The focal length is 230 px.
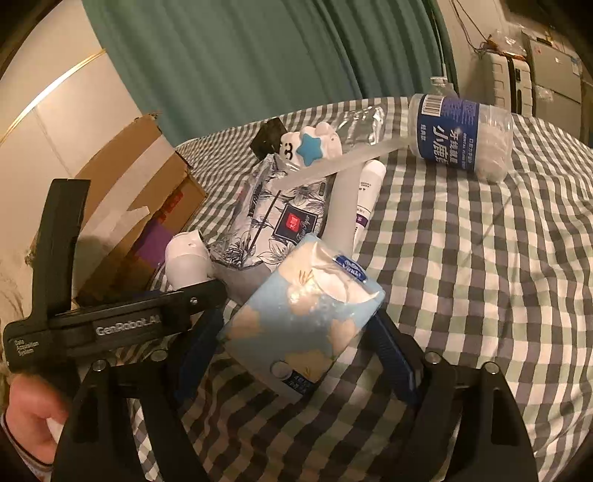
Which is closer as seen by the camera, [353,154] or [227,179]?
[353,154]

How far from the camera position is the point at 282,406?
9.5 centimetres

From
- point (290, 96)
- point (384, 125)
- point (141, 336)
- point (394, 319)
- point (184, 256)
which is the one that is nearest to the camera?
point (141, 336)

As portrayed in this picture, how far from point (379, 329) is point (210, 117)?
1.029m

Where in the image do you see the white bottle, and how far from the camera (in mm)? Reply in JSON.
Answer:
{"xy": [185, 260], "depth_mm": 172}

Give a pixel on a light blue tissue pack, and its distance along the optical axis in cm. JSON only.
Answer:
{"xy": [300, 316], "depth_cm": 9.7}

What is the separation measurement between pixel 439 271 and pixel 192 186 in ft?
0.916

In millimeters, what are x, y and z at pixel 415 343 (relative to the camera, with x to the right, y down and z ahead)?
(48, 39, 79)

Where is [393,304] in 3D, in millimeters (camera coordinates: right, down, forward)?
(51, 29, 111)

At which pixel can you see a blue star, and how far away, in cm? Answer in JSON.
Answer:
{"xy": [310, 147], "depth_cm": 18.2}

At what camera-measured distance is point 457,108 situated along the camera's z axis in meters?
0.111

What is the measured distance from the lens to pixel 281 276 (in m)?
0.102

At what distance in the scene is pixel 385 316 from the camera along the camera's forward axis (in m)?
0.097

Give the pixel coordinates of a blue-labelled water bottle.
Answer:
[459, 132]

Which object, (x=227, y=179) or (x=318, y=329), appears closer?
(x=318, y=329)

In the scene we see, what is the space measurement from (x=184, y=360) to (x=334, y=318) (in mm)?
65

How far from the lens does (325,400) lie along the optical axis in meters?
0.092

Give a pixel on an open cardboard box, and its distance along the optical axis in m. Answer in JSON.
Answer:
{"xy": [129, 185], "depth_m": 0.189}

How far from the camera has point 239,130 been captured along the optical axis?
40.5 cm

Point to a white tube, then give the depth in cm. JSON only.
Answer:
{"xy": [366, 192], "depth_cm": 15.5}

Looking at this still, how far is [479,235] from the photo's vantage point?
106mm

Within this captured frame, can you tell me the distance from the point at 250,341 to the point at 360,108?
11.84 inches

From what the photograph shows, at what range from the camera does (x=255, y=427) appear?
8.6cm
